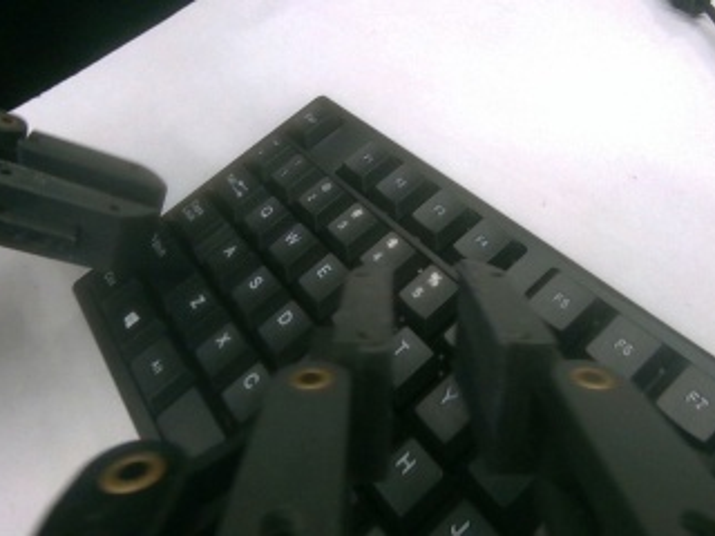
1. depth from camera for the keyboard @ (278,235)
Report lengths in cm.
About 17.0 cm
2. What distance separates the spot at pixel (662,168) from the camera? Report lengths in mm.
About 167 mm
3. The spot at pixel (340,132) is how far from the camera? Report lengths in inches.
About 7.6 in
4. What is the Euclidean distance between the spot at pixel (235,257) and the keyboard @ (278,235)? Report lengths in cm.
About 1.6 cm
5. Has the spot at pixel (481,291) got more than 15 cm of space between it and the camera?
No
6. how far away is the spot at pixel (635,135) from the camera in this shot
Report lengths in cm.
About 17.9 cm
